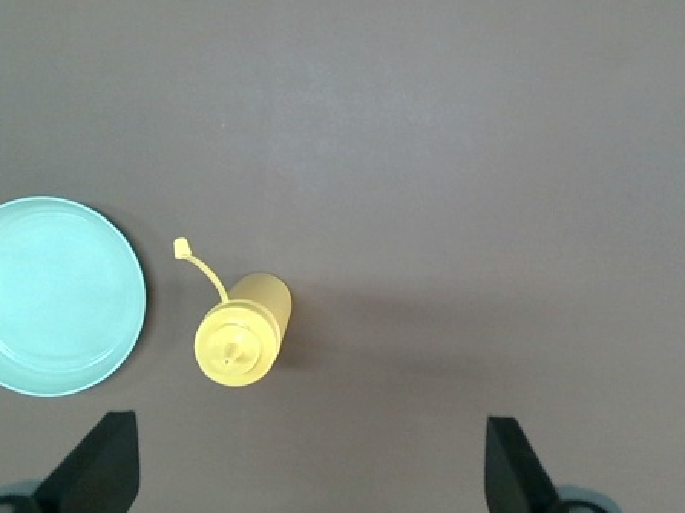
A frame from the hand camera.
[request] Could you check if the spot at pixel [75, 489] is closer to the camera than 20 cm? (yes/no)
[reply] yes
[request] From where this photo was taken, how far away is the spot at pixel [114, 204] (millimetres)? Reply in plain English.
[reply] Measured from the camera, the spot at pixel [114, 204] is 601 mm away.
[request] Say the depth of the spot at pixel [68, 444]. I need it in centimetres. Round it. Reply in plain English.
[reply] The spot at pixel [68, 444] is at a depth of 63 cm.
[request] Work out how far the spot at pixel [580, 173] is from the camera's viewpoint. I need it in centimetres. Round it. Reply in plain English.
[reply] The estimated depth of the spot at pixel [580, 173] from the camera is 59 cm.
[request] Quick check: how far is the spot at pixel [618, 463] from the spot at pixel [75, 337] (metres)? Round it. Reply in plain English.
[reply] The spot at pixel [618, 463] and the spot at pixel [75, 337] are 0.57 m apart.
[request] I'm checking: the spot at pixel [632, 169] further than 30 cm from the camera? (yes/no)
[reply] yes
